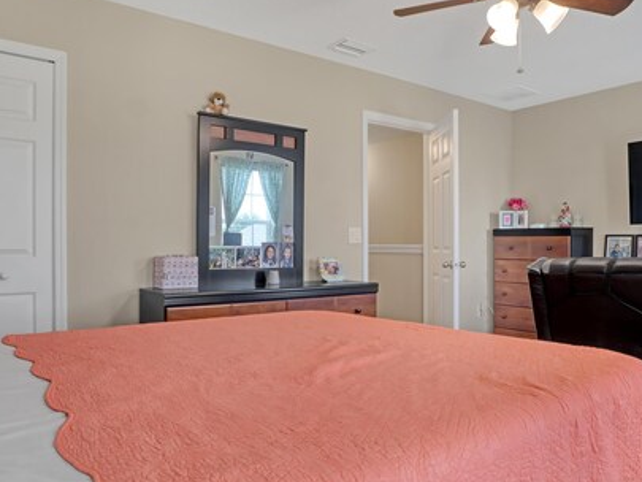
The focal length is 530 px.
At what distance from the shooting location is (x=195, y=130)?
3.47 metres

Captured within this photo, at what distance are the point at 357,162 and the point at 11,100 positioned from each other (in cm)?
247

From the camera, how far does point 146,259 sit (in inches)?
128

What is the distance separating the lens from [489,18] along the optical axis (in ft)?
8.40

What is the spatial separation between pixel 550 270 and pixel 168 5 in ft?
8.70

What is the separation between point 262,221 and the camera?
3.73m

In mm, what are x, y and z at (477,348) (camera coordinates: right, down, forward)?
(491, 335, 1652)

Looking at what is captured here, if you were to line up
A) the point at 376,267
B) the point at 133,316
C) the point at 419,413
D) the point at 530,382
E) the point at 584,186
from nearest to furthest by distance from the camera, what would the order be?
the point at 419,413, the point at 530,382, the point at 133,316, the point at 584,186, the point at 376,267

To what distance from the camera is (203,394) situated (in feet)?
3.84

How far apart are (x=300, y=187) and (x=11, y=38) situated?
199 cm

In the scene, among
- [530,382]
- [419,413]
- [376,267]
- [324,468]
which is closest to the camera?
[324,468]

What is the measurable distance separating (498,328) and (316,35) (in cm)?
331

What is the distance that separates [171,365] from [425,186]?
415cm

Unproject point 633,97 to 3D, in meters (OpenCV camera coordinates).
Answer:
(2.80, -1.29, 4.75)

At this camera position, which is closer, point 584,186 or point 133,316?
point 133,316

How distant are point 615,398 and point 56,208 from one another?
281 cm

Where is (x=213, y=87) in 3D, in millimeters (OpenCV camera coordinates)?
(-729, -1033, 3543)

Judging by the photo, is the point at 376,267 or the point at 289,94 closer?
the point at 289,94

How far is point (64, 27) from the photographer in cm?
298

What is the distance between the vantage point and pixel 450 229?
4321 millimetres

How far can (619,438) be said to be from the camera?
1205 millimetres

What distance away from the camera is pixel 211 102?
3506mm
